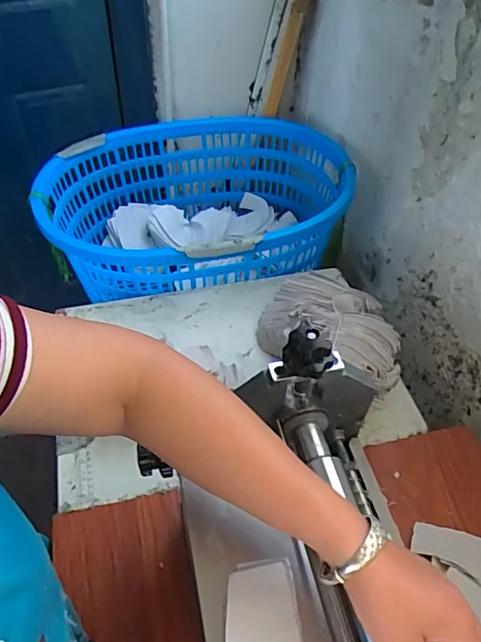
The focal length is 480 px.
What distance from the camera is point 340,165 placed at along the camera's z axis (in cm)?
104.6

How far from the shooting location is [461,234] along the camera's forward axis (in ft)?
2.673

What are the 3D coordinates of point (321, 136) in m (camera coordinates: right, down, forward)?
(0.188, -0.429, 1.115)

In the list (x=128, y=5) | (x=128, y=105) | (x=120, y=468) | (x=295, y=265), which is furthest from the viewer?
(x=128, y=105)

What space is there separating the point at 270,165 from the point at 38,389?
1064mm

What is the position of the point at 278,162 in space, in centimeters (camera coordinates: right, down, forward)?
(9.8, -41.2, 124.8)

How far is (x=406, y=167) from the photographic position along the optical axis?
0.935 meters

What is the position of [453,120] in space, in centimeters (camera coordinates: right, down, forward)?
(35.3, -33.2, 79.4)

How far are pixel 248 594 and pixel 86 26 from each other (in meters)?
1.257

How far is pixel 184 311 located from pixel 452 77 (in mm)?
600

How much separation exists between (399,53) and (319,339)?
31.12 inches

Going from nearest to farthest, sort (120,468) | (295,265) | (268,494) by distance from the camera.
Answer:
(268,494) → (120,468) → (295,265)

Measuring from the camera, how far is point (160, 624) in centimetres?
55.1

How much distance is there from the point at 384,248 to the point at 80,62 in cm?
88.8

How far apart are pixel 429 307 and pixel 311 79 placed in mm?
767

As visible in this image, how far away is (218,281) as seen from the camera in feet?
3.087

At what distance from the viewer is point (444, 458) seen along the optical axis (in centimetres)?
69.1

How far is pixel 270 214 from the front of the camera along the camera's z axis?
127.6cm

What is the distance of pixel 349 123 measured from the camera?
113.2 cm

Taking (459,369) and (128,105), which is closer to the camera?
(459,369)

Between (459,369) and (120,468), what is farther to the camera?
(459,369)

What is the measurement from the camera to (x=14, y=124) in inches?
47.04

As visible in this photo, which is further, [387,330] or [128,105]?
[128,105]
